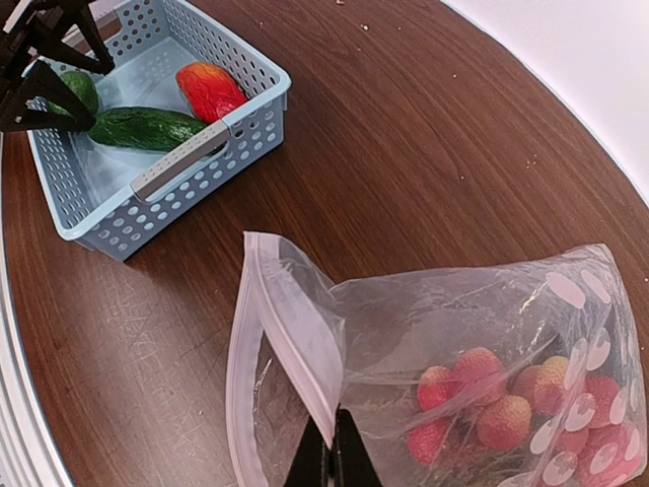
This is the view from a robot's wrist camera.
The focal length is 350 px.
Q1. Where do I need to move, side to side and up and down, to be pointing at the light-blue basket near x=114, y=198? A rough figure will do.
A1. left by 148 mm; up by 33 mm

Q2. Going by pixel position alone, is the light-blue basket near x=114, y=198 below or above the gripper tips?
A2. above

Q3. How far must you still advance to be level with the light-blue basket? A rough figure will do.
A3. 133 mm

